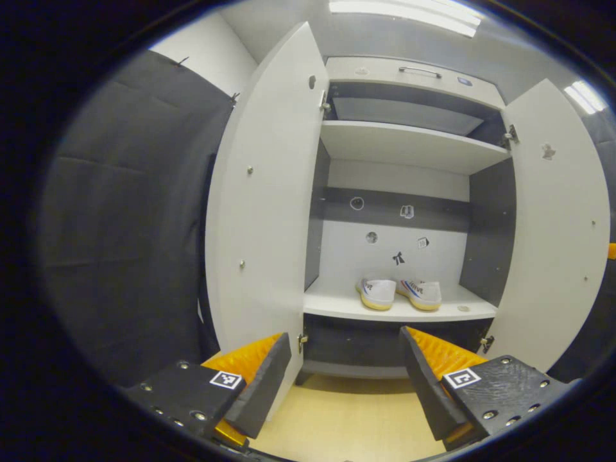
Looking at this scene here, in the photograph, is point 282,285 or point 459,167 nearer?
point 282,285

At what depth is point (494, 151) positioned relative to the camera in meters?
0.322

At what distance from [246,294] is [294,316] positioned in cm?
21.0

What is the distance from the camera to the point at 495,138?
1.181 feet

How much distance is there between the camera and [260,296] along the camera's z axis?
0.239 meters

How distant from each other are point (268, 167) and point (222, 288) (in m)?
0.159

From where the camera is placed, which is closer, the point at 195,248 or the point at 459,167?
the point at 459,167

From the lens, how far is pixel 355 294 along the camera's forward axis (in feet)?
1.769

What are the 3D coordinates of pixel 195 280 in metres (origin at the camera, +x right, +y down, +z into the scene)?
(-0.600, 0.281, 0.929)

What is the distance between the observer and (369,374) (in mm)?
449

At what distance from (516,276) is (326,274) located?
576 millimetres

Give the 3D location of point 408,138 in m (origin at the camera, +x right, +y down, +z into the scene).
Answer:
(0.243, -0.270, 0.424)

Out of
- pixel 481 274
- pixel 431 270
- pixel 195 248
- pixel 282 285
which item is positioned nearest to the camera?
pixel 282 285

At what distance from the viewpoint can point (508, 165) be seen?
320mm

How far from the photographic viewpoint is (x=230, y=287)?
0.177 metres

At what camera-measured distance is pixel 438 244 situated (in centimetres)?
59.1

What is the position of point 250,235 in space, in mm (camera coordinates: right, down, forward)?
(-62, 6, 213)

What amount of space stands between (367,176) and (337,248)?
0.297 metres

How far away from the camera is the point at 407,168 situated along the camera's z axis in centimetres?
61.6

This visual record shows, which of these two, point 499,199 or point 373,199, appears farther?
point 373,199

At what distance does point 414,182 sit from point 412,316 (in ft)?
1.608

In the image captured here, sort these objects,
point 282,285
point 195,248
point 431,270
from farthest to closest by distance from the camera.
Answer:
point 195,248, point 431,270, point 282,285

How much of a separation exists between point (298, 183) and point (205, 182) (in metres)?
0.890
